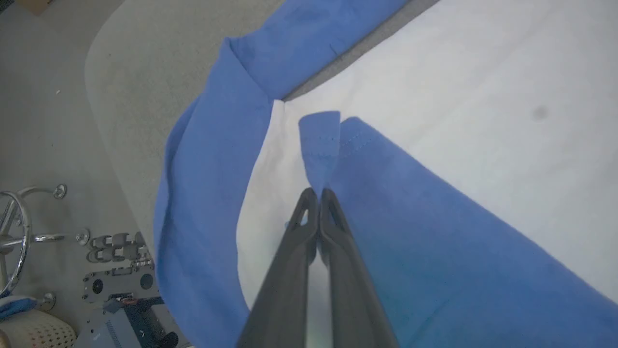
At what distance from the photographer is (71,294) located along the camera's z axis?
62.3cm

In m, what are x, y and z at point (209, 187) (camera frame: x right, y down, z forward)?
(-0.067, 0.009, 0.160)

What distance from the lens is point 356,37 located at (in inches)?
6.20

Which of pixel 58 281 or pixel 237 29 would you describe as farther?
pixel 58 281

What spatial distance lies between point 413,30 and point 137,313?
54.5cm

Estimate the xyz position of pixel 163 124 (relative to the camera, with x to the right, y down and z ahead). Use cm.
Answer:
(-12.3, -4.1, 19.9)

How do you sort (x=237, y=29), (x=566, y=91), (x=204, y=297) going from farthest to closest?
1. (x=237, y=29)
2. (x=204, y=297)
3. (x=566, y=91)

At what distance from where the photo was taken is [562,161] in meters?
0.11

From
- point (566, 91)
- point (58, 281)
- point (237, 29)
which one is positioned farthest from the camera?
point (58, 281)

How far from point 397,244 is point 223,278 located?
0.10 meters

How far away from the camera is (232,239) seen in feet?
0.49

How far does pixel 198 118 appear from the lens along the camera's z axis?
0.17m

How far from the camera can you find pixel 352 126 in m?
0.15

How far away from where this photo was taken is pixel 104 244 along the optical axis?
0.39 meters

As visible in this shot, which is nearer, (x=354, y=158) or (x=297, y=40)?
(x=354, y=158)

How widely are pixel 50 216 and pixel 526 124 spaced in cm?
110.0

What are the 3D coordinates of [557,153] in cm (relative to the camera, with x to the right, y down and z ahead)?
(11.9, -0.9, 10.9)

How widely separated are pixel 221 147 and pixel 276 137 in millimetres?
39

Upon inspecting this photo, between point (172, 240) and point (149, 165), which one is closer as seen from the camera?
point (172, 240)

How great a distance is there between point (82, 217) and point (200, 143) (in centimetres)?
78.9

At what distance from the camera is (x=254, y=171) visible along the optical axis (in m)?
0.15

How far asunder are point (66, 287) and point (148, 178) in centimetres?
76.7

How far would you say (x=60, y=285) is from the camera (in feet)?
2.09
